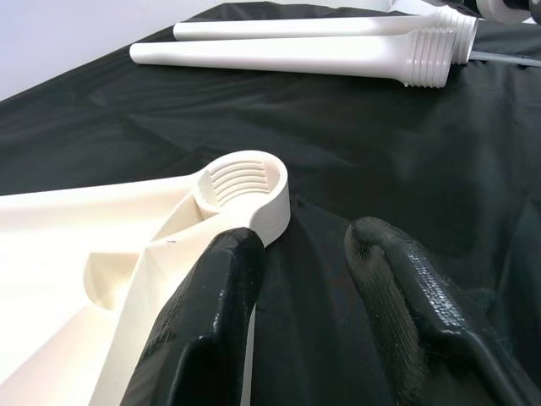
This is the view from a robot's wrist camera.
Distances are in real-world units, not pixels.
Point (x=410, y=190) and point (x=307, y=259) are 8.1 cm apart.
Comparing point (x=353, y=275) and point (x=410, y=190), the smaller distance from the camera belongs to point (x=353, y=275).
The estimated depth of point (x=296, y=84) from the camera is 34.3 cm.
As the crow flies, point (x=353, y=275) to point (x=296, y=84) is 28.2 cm.
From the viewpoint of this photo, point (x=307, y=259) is 18.8 cm away.
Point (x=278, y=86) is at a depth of 33.9 cm.
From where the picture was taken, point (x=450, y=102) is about 27.7 cm away.
